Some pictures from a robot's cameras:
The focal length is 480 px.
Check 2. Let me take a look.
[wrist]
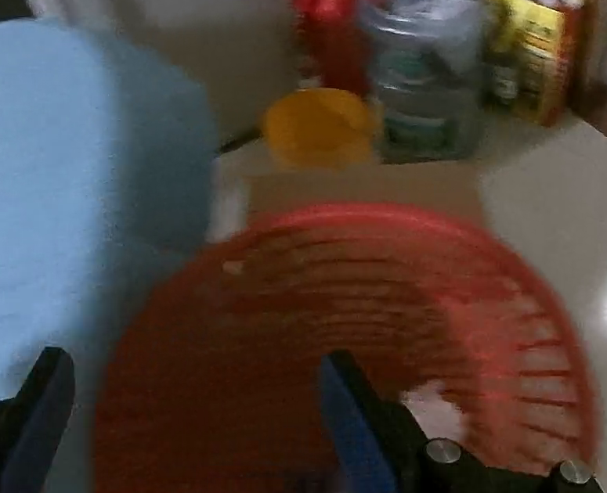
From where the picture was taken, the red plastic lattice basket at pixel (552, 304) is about 23 cm away.
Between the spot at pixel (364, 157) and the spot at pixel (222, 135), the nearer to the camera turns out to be the spot at pixel (364, 157).
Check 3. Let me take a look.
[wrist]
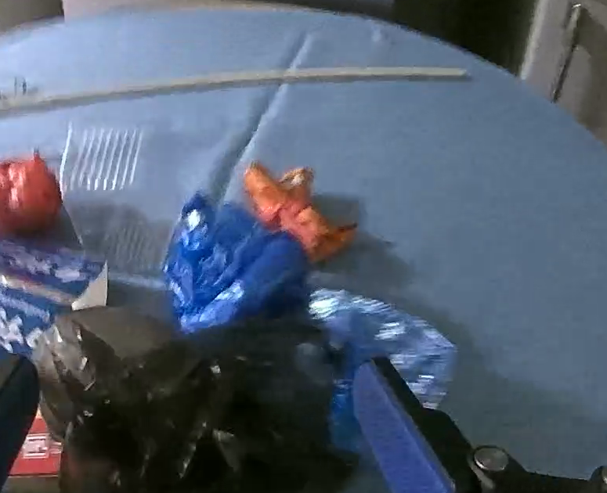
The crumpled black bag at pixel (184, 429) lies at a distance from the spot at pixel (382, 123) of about 33 cm.
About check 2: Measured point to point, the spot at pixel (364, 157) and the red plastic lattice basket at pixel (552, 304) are 67 cm apart.
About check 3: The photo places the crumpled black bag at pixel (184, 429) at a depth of 13 cm.
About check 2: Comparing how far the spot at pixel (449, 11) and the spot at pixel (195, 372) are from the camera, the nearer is the spot at pixel (195, 372).
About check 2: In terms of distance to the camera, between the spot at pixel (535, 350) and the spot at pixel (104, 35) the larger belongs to the spot at pixel (104, 35).
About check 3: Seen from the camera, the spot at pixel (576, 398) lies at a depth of 23 cm.
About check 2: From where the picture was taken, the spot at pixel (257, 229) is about 27 cm away.
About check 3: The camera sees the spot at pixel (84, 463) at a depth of 12 cm.
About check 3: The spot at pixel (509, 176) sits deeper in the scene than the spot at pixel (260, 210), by 9 cm.
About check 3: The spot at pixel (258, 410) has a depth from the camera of 15 cm.
